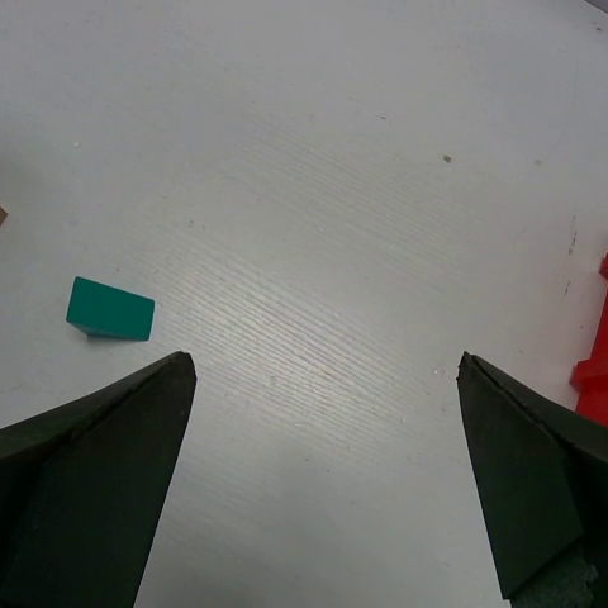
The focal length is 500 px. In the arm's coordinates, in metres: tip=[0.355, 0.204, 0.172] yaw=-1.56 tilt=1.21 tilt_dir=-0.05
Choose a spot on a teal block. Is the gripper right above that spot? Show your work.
Teal block: at (105, 310)
Going straight down, the gripper lands at: (291, 418)
Error right in the image ≈ -0.105 m
Error up in the image ≈ 0.053 m
Image right, in the arm's axes = (cos(yaw), sin(yaw)) = (cos(-1.56), sin(-1.56)) = (0.011, -1.000)
Image up, in the arm's axes = (-sin(yaw), cos(yaw)) = (1.000, 0.011)
Move = error right · image right + error up · image up = -0.105 · (0.011, -1.000) + 0.053 · (1.000, 0.011) = (0.052, 0.106) m
Target = tip + move = (0.355, 0.204) + (0.052, 0.106) = (0.407, 0.310) m
Length of the move = √(0.052² + 0.106²) = 0.118 m
Lined up (within 0.02 m)? 0.118 ≥ 0.02, so no
